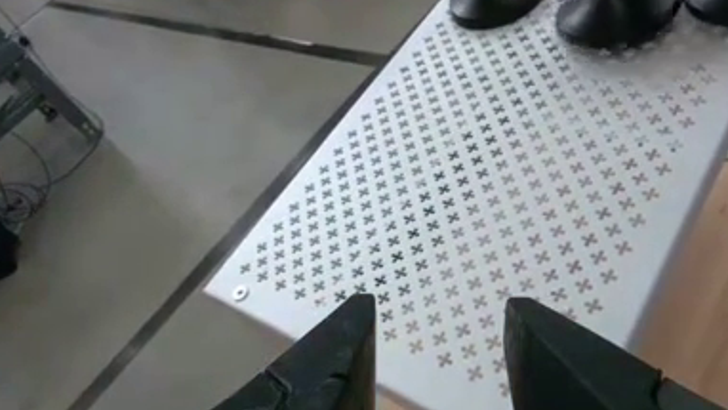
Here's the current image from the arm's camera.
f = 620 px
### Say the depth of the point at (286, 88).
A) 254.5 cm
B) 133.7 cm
A)

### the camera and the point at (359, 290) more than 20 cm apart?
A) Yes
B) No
A)

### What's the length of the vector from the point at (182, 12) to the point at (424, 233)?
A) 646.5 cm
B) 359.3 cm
B)

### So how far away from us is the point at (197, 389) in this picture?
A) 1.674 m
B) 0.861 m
A)

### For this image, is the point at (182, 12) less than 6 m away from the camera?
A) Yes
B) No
A)

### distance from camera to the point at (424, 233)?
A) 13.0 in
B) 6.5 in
A)

